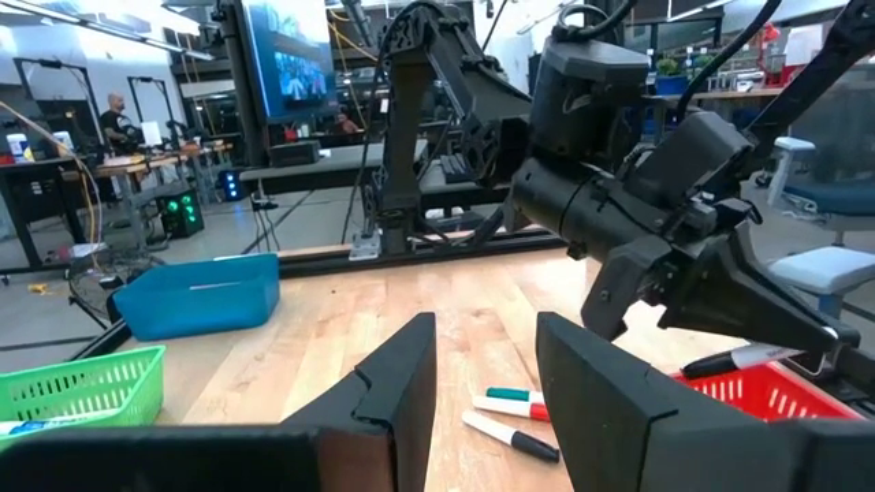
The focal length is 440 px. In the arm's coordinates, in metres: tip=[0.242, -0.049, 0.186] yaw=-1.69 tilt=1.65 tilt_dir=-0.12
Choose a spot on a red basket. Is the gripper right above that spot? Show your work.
Red basket: at (773, 394)
Going straight down, the gripper lands: below the image
Offset right in the image ~ 0.212 m
Offset up in the image ~ 0.170 m
Image right, in the arm's axes = (cos(yaw), sin(yaw)) = (cos(-1.69), sin(-1.69)) = (-0.119, -0.993)
Image up, in the arm's axes = (-sin(yaw), cos(yaw)) = (0.993, -0.119)
Move = offset right * image right + offset up * image up = 0.212 * (-0.119, -0.993) + 0.170 * (0.993, -0.119) = (0.144, -0.231) m
Goal = tip + move = (0.242, -0.049) + (0.144, -0.231) = (0.386, -0.280) m
Distance to move = sqrt(0.144**2 + (-0.231)**2) = 0.272 m
Lined up (within 0.02 m)? 0.272 >= 0.02, so no
